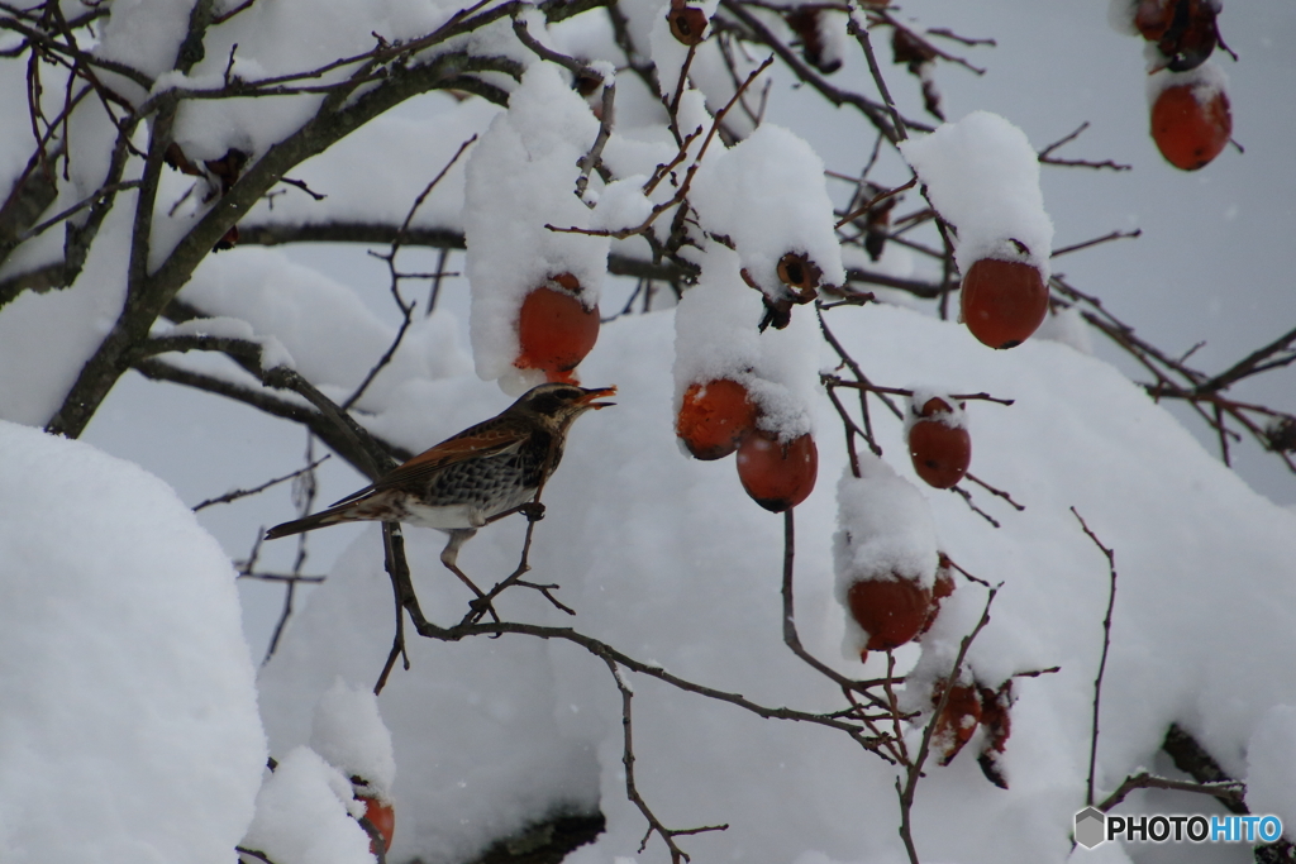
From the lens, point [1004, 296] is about 73.9 cm away.
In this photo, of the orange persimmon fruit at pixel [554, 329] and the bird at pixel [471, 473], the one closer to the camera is the orange persimmon fruit.
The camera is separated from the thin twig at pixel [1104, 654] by 92.2 cm.
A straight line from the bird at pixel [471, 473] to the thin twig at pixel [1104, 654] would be 43.4 cm long.
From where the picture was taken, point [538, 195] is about 76.7 cm away.
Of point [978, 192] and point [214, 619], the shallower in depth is point [214, 619].
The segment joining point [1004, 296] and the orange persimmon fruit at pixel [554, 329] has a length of 22.6 cm.
